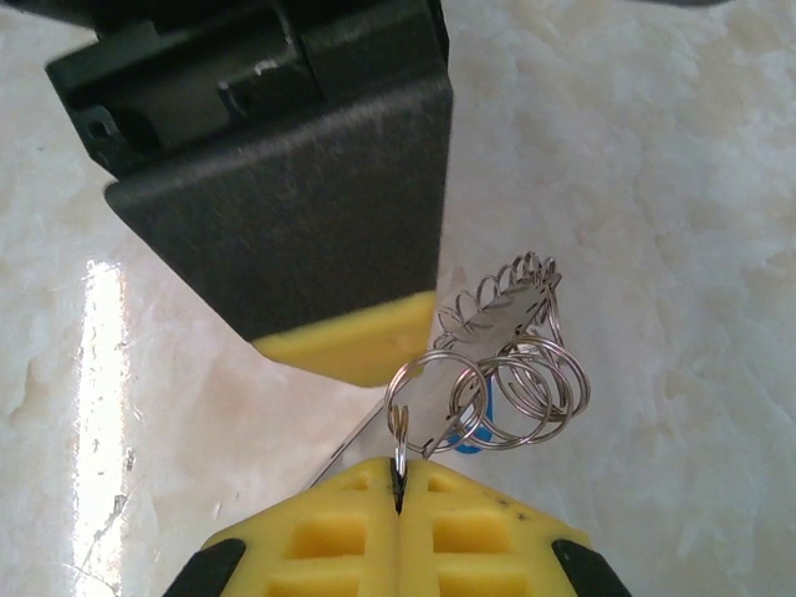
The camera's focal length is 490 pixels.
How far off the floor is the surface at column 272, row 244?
~149 mm
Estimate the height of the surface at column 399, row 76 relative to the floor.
~165 mm
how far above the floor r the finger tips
~124 mm
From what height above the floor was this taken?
~223 mm
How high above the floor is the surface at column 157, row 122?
~152 mm
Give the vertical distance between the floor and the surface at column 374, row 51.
~167 mm
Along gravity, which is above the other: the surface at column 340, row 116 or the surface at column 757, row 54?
the surface at column 340, row 116
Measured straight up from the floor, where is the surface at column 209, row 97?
~156 mm
